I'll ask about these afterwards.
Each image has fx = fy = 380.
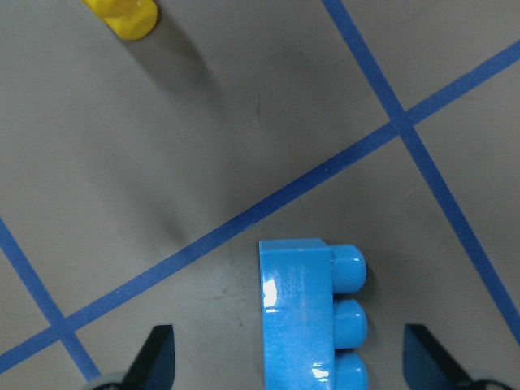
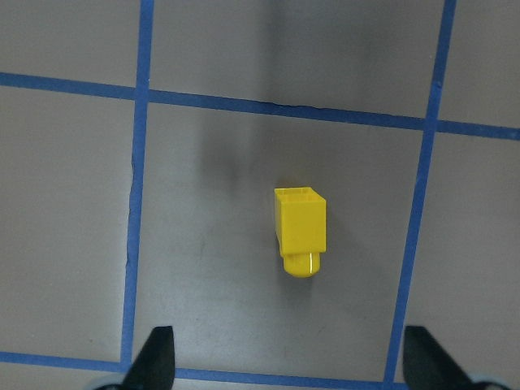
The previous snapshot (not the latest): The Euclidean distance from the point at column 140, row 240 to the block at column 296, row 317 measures 102 mm.
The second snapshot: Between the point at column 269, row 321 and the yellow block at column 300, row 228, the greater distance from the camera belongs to the point at column 269, row 321.
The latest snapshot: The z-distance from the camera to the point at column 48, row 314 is 325 mm.
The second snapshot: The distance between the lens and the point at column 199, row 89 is 301 mm.
